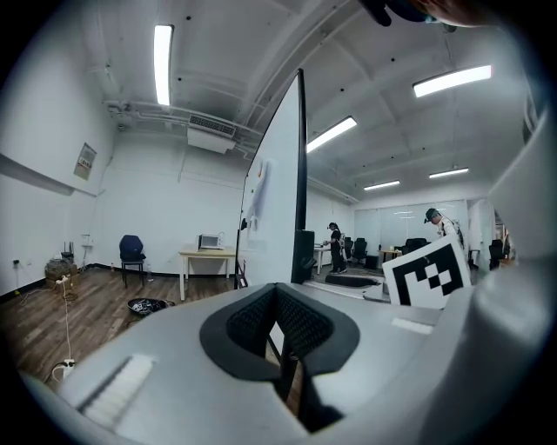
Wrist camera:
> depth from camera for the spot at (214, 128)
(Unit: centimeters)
193.0
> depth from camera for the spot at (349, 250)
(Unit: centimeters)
449.1
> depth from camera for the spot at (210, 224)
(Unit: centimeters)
259.4
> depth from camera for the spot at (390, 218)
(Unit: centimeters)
392.3
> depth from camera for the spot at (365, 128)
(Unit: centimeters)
229.6
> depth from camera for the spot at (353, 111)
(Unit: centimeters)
195.0
